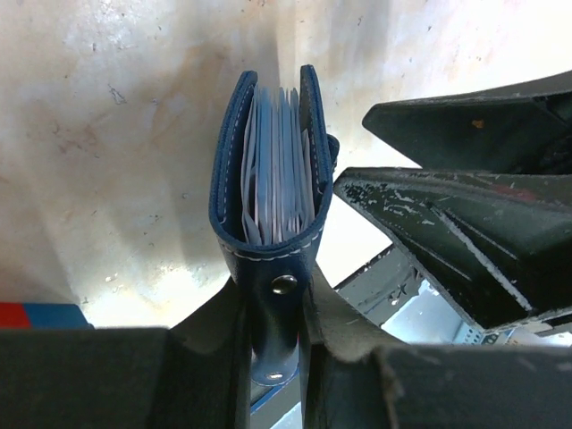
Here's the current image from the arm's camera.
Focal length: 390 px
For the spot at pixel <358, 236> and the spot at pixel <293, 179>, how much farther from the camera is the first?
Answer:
Just about 0.177 metres.
